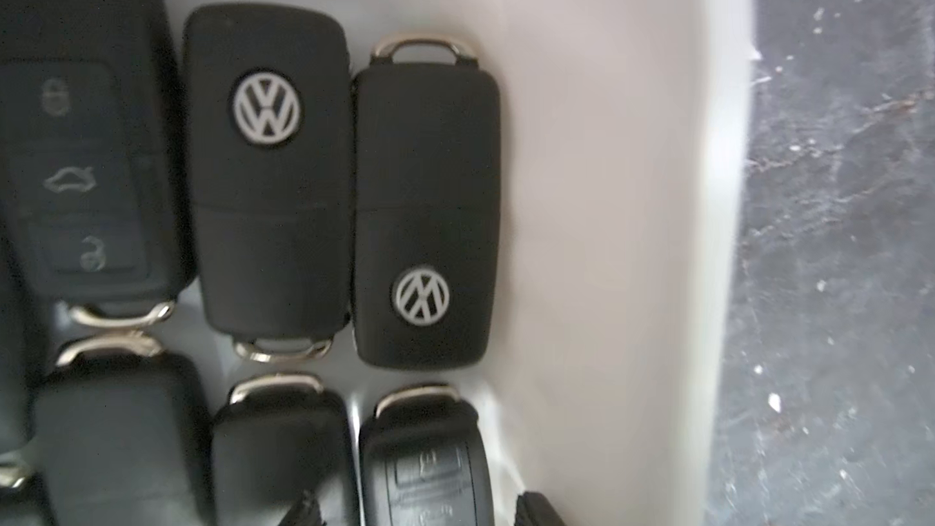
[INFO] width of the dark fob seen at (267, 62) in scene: 1.2 inches.
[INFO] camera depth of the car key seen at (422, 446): 4.1 inches.
